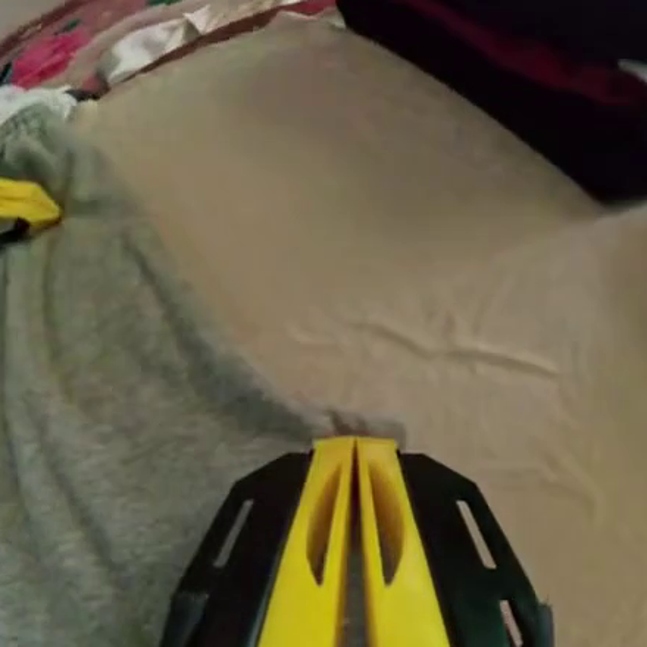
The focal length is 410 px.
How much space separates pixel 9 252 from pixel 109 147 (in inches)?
6.52

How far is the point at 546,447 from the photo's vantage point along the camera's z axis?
0.20 metres

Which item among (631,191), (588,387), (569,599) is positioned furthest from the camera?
(631,191)

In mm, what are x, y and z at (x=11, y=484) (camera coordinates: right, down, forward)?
(-188, 80, 192)

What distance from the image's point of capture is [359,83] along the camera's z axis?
1.269ft

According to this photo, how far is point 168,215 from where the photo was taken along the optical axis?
313mm

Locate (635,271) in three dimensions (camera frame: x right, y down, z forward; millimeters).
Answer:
(225, -53, 255)

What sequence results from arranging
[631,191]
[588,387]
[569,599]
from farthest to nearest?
1. [631,191]
2. [588,387]
3. [569,599]

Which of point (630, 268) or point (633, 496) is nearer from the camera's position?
point (633, 496)

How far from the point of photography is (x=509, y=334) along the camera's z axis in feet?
0.77

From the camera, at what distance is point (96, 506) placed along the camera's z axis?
0.18 metres

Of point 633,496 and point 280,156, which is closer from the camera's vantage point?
point 633,496

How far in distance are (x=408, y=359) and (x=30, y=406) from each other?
222 millimetres

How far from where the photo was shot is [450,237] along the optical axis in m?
0.28

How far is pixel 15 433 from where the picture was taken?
0.20 m

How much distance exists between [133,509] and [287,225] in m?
0.21

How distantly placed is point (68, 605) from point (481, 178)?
1.285 feet

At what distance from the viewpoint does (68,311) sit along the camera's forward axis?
0.836ft

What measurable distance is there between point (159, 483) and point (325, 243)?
181 millimetres

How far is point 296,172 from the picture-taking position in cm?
32.1

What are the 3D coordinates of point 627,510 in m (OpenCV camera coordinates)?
(0.172, 0.094, 0.174)

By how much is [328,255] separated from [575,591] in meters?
0.25
